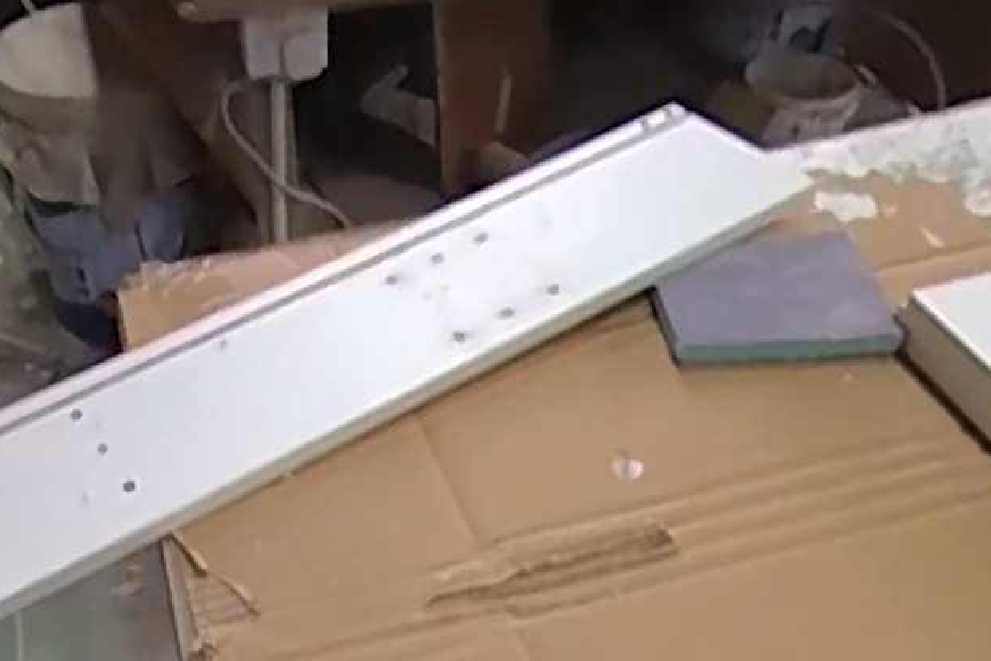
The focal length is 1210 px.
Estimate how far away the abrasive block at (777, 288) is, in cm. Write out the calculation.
Edge pixels: (653, 309), (883, 293)
Physical size ≈ 12.7 cm
Size in pixels = √((883 − 653)² + (309 − 293)²) = 231 px
Distance from the camera = focal length × physical size ÷ size in pixels = 1210 × 12.7 ÷ 231 = 66.5 cm
